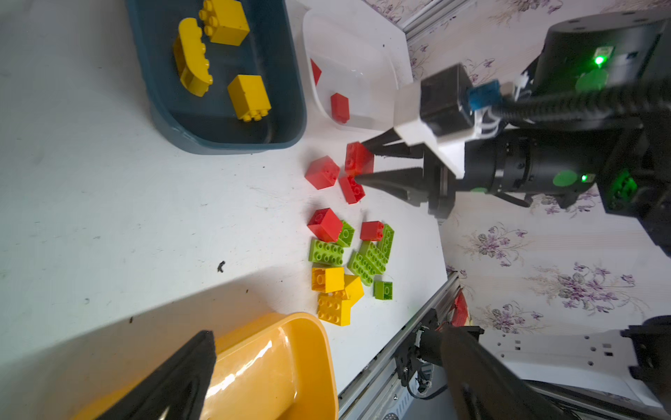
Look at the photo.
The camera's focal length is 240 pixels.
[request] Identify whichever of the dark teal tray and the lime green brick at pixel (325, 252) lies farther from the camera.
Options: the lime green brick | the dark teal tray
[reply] the lime green brick
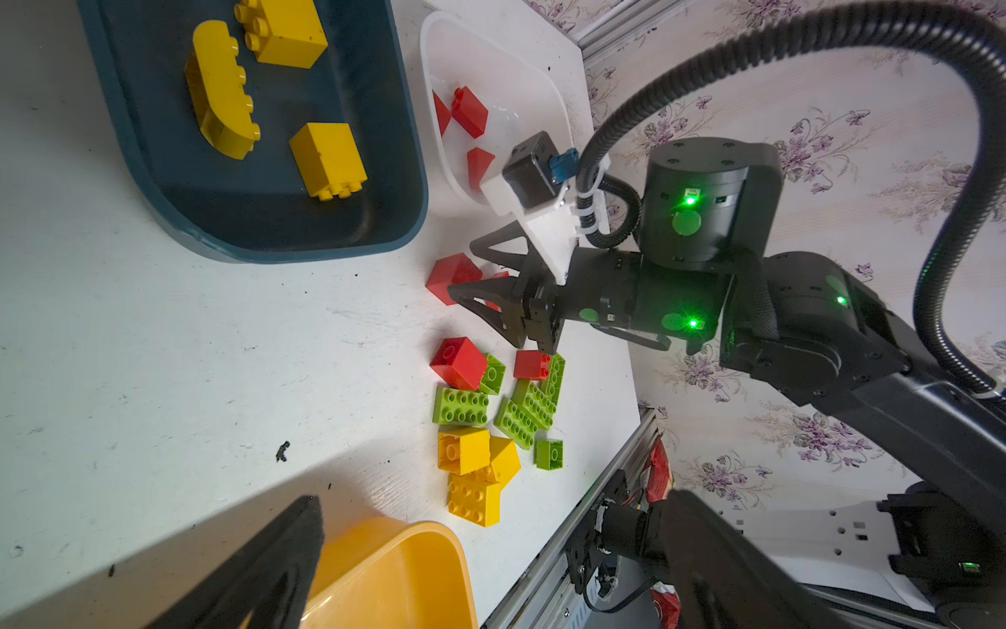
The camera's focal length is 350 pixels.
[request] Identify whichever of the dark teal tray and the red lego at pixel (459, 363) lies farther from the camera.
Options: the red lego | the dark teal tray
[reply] the red lego
